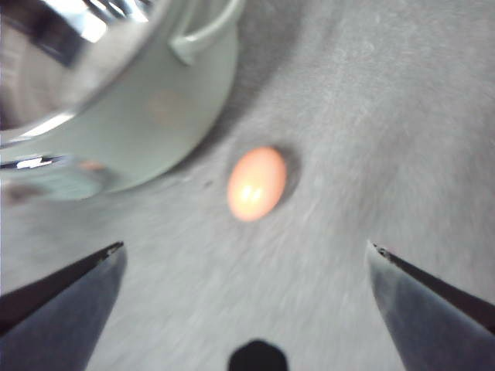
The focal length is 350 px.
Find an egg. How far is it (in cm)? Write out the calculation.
Location: (257, 183)
Edges: (239, 219), (274, 148)
Size in pixels = sqrt((274 - 239)^2 + (219 - 148)^2) = 79 px
Actual size: about 6.2 cm
Distance from the camera = focal length * actual size / size in pixels = 350 * 6.2 / 79 = 27.5 cm
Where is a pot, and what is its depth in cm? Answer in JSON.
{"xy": [154, 117], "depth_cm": 23.0}
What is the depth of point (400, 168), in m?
0.274
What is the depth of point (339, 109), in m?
0.296
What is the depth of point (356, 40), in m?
0.307
